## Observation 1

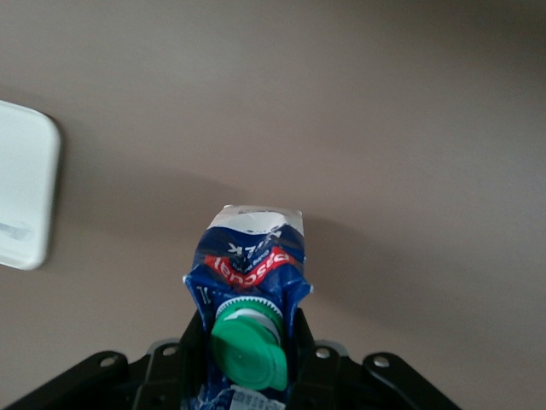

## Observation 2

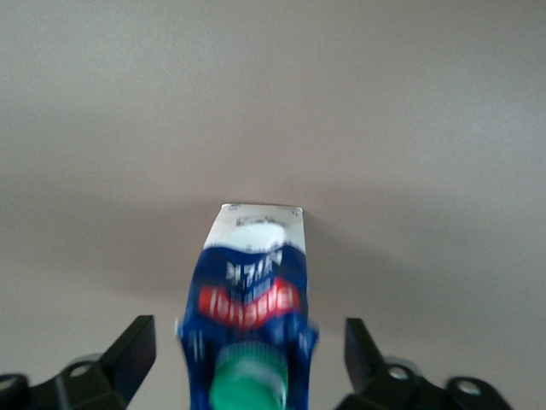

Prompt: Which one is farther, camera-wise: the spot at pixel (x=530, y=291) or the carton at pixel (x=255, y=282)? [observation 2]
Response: The spot at pixel (x=530, y=291)

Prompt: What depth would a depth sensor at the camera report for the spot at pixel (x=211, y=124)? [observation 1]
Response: Around 0.407 meters

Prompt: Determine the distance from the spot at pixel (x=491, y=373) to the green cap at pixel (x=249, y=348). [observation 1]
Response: Around 0.481 meters

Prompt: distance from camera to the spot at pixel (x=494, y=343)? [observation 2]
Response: Around 0.339 meters

